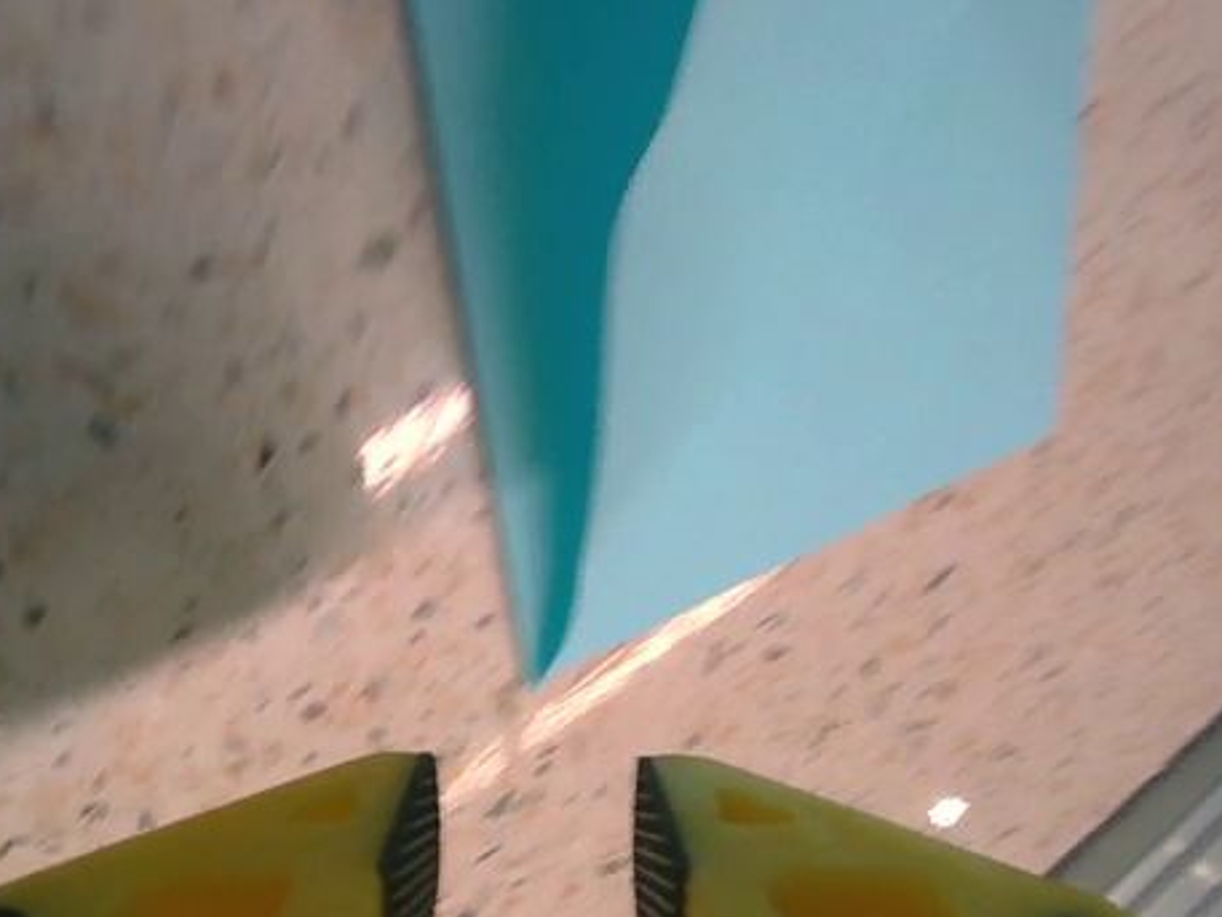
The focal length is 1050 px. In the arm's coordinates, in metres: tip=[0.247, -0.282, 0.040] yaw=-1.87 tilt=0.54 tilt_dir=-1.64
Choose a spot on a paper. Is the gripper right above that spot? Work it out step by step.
Paper: at (846, 236)
Spot straight below the gripper: (397, 640)
Gap right in the image ≈ 0.063 m
Gap up in the image ≈ 0.040 m
Image right, in the arm's axes = (cos(yaw), sin(yaw)) = (cos(-1.87), sin(-1.87)) = (-0.295, -0.956)
Image up, in the arm's axes = (-sin(yaw), cos(yaw)) = (0.956, -0.295)
Move = gap right × image right + gap up × image up = 0.063 × (-0.295, -0.956) + 0.040 × (0.956, -0.295) = (0.020, -0.072) m
Target = tip + move = (0.247, -0.282) + (0.020, -0.072) = (0.267, -0.354) m
Distance to move = √(0.020² + (-0.072)²) = 0.075 m
Lined up (within 0.02 m)? 0.075 ≥ 0.02, so no
